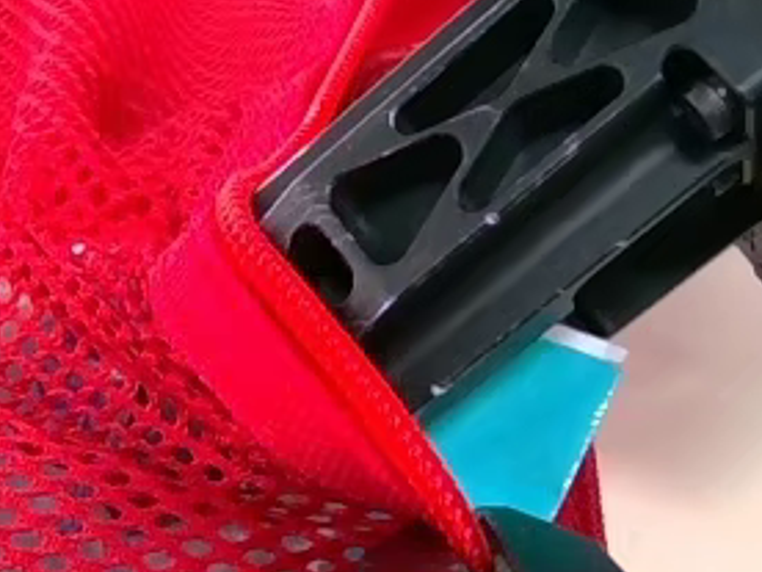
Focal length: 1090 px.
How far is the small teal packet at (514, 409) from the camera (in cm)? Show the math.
Real size ≈ 1.3 cm
Endpoints: (467, 386), (590, 448)
Apparent size = √((590 − 467)² + (448 − 386)²) = 138 px
Distance from the camera = focal length × real size ÷ apparent size = 1090 × 1.3 ÷ 138 = 10.3 cm
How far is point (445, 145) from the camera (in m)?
0.100
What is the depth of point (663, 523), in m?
0.161
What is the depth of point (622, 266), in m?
0.101
